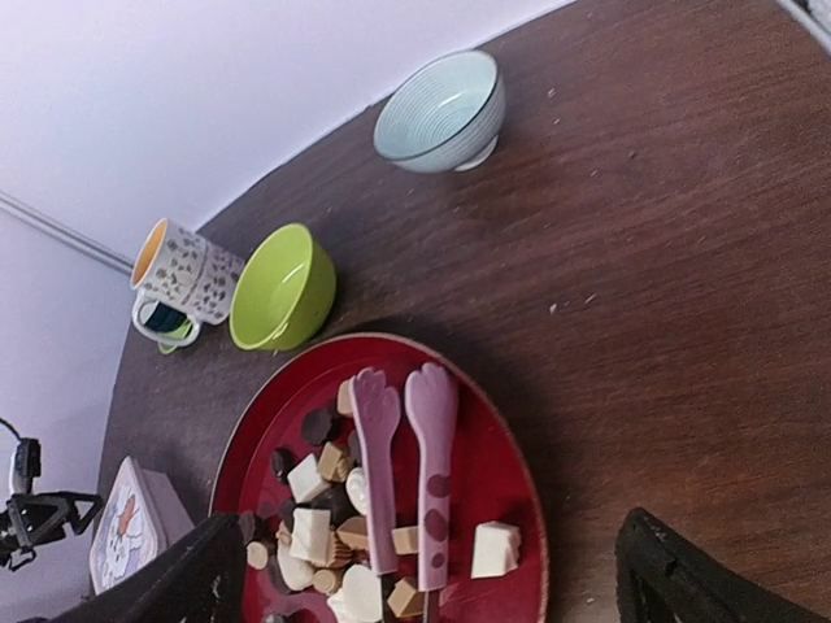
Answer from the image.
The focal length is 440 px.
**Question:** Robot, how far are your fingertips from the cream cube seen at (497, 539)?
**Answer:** 4.5 inches

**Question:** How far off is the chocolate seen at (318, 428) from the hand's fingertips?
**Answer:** 8.6 inches

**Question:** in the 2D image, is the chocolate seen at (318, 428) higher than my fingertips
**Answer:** yes

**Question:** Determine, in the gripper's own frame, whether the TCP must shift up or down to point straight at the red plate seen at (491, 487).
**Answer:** down

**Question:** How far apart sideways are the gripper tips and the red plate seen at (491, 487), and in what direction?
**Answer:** 1.4 inches right

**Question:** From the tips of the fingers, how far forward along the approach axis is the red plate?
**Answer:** 4.1 inches

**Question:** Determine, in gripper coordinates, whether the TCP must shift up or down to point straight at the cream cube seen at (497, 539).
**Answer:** down

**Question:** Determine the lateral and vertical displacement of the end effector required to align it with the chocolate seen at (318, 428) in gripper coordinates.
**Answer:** 2.9 inches left; 4.3 inches down

